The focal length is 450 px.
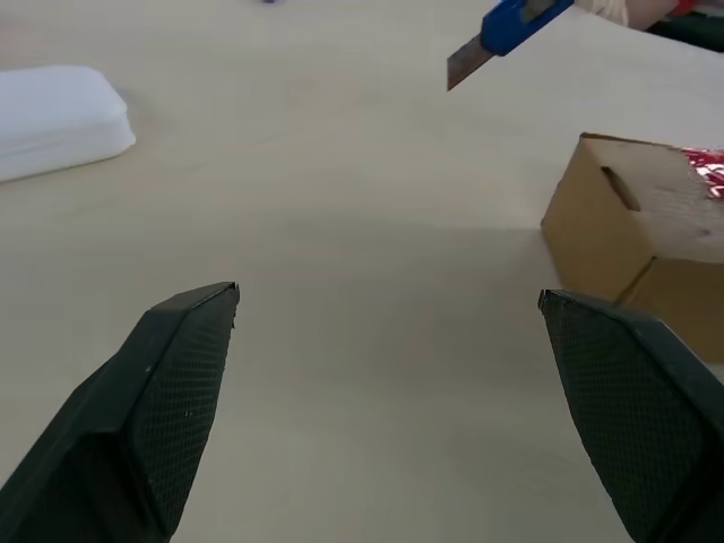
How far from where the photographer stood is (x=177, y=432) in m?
0.068

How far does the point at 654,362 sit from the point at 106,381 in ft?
0.256

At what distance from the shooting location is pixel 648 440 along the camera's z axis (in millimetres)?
65

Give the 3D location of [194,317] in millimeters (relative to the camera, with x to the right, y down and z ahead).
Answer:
(-29, 8, 76)

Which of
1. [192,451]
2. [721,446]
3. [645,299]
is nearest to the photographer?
[721,446]

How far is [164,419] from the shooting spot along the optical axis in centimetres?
6.4

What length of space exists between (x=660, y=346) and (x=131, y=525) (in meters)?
0.081

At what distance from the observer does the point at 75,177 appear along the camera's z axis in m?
0.259

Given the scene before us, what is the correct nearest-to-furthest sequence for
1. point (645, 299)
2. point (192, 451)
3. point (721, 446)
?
point (721, 446)
point (192, 451)
point (645, 299)

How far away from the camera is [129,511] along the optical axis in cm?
6.1

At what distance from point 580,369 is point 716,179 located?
19.9cm

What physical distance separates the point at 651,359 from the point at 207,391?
74mm

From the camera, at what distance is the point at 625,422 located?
0.071 meters

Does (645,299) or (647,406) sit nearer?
(647,406)

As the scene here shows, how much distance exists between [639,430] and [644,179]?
0.185m

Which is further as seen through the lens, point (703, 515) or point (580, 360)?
point (580, 360)

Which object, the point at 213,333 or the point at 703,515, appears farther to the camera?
the point at 213,333

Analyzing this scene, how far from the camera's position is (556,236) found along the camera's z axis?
0.250m

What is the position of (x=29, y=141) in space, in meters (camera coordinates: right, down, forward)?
(-0.174, -0.069, 0.231)

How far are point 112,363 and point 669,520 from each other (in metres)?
0.082

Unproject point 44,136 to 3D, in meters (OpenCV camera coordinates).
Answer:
(-0.168, -0.073, 0.234)

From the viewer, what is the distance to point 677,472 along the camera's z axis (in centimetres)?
6.0

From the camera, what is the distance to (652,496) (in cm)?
6.4
